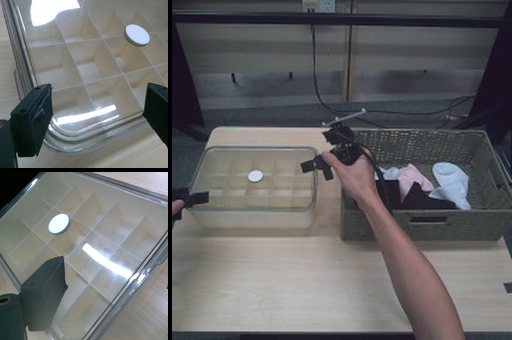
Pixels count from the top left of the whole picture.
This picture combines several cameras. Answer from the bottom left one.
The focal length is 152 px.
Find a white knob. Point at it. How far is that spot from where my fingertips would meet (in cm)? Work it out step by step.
Where the fingertips would meet: pixel (115, 267), depth ≈ 11.2 cm
White knob: pixel (58, 224), depth ≈ 22.2 cm
Ahead = object depth - fingertip depth = 22.2 - 11.2 = 11.0 cm
Right of the fingertips ≈ -7.5 cm
Down from the fingertips ≈ -5.5 cm
Distance = √(ahead² + right² + down²) = √(11.0² + (-7.5)² + (-5.5)²) = 14.4 cm
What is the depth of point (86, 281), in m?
0.254
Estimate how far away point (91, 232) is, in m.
0.240
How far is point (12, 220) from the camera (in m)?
0.306
